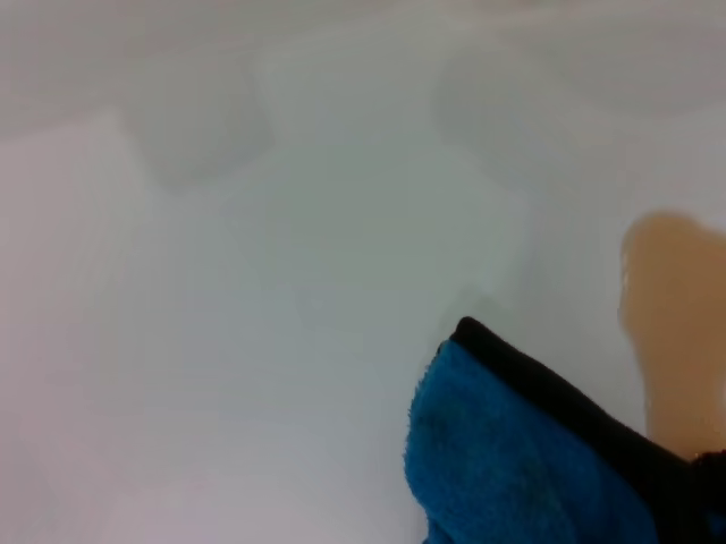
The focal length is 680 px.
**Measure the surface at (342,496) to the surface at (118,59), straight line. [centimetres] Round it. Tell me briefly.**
Looks like 19 cm.

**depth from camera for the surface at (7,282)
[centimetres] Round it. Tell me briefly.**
Estimated at 25 cm.

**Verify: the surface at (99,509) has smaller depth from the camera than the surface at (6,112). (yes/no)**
yes

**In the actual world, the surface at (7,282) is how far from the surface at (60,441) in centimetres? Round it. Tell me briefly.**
The distance is about 6 cm.

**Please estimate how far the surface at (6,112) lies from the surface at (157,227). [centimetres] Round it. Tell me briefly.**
9 cm

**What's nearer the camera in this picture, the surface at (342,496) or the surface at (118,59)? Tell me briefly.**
The nearer one is the surface at (342,496).

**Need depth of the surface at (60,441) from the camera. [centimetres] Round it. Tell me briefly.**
Close to 22 cm.

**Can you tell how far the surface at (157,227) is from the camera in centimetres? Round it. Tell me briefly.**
The depth is 25 cm.

